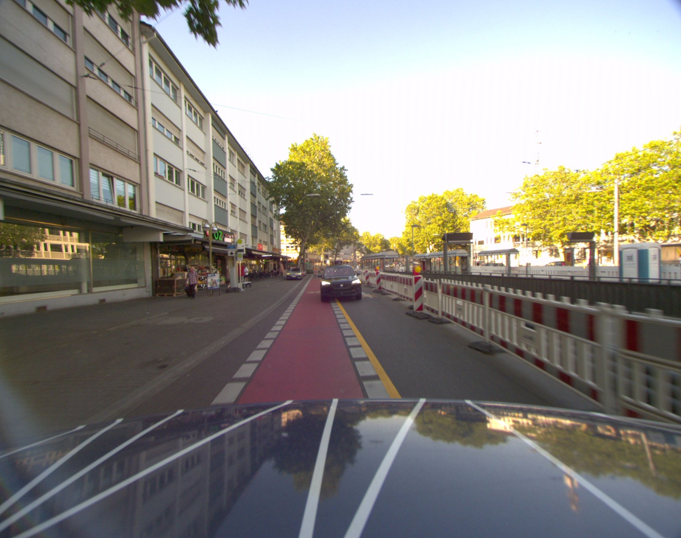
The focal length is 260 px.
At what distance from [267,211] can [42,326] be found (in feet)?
123

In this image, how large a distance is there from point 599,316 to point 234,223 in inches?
1110

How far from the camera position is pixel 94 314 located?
909 centimetres

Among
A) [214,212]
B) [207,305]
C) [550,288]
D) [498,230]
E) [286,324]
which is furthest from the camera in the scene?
[498,230]

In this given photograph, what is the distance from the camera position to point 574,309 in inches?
319

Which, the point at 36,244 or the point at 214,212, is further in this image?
the point at 214,212

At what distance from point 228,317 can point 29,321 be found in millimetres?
5894

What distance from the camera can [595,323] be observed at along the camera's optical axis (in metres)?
6.69

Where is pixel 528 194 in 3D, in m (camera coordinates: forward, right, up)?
(41.22, 29.51, 11.71)

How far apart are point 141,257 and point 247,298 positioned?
19.3ft

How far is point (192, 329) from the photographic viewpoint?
286 inches

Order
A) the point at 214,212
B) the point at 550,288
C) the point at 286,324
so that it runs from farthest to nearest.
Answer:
the point at 214,212
the point at 550,288
the point at 286,324

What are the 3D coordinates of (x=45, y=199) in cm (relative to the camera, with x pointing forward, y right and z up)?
(681, -795, 186)

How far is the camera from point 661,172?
109ft

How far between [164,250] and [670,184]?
52.1 meters

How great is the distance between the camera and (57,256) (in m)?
13.8

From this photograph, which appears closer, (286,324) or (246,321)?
(286,324)

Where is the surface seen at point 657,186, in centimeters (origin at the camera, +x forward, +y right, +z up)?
(3202, 3836, 992)

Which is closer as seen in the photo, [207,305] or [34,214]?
[34,214]

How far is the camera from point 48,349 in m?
5.26

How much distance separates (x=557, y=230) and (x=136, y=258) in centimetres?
4974

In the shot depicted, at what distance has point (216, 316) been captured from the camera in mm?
9155

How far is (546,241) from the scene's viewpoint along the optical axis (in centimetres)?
4373
